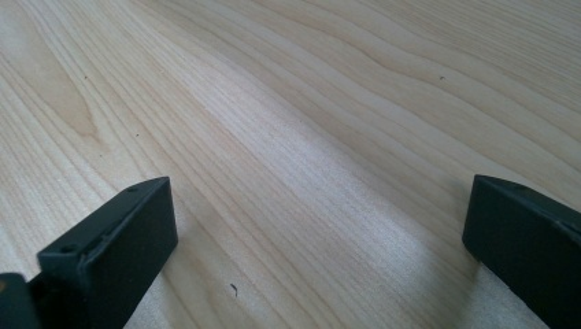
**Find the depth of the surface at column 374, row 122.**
112 millimetres

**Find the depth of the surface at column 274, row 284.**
86 millimetres

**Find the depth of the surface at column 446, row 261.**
89 millimetres

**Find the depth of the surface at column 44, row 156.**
104 millimetres

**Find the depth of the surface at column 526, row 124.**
112 millimetres

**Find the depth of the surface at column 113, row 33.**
133 millimetres

